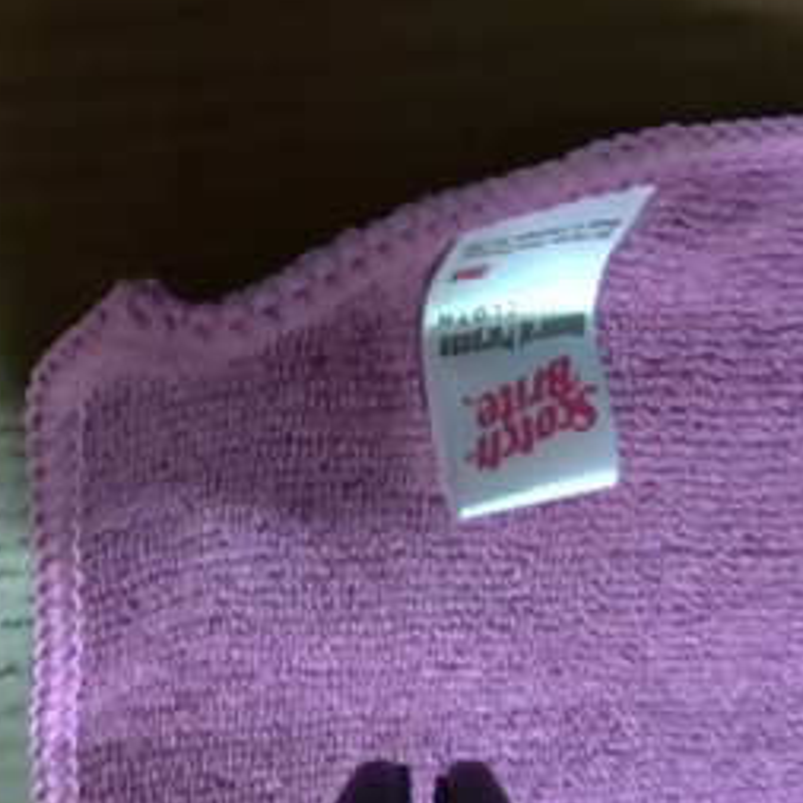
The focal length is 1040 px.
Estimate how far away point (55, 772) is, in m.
0.119
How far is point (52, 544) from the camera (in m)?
0.110
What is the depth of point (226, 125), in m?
0.102
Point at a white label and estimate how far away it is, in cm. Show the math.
Location: (509, 318)
Edge pixels: (507, 508), (542, 211)
Apparent size = √((542 − 507)² + (508 − 211)²) = 299 px
True size ≈ 3.2 cm
Depth = focal length × true size / apparent size = 1040 × 3.2 / 299 = 11.1 cm
